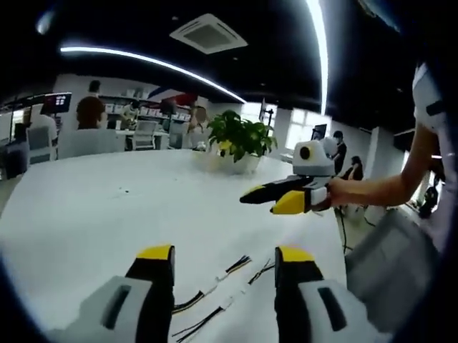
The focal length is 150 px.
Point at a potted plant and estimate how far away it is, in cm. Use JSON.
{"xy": [242, 139], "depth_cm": 72.6}
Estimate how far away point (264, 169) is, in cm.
104.0
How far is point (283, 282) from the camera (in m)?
0.065
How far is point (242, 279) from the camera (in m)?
0.196
